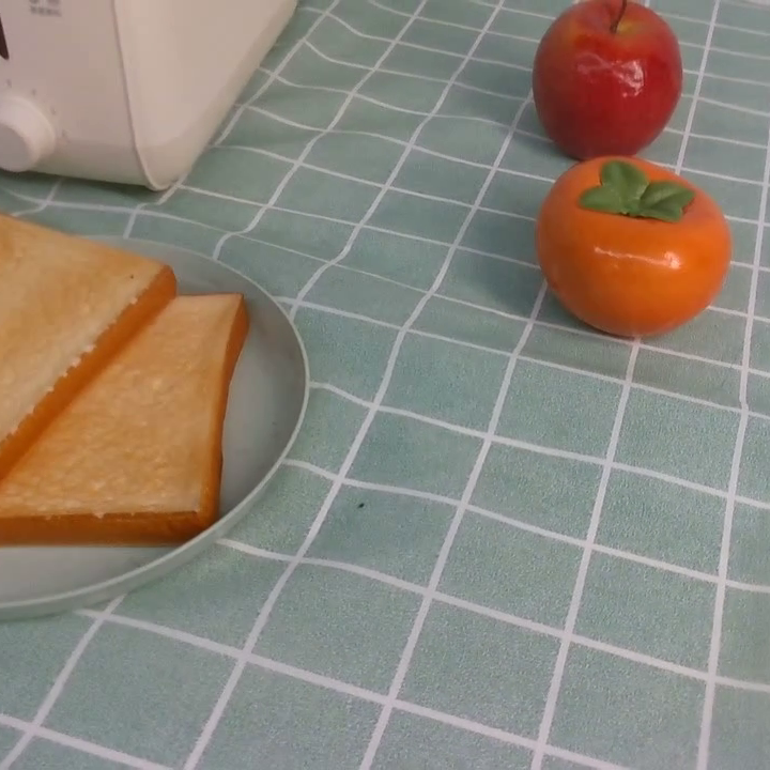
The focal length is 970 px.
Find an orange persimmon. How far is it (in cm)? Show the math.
Pixel: (632, 248)
Opposite edges: (549, 194), (711, 302)
Size in pixels = sqrt((711 - 549)^2 + (302 - 194)^2) = 195 px
Physical size: about 8.4 cm
Distance from the camera = focal length * physical size / size in pixels = 970 * 8.4 / 195 = 41.8 cm
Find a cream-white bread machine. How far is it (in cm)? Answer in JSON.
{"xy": [92, 75], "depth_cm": 41.8}
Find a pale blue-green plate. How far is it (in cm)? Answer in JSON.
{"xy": [267, 397], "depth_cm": 38.6}
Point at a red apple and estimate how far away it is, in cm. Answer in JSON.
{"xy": [607, 77], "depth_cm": 49.1}
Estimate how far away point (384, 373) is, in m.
0.403
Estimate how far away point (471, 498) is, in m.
0.361
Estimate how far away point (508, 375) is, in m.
0.407
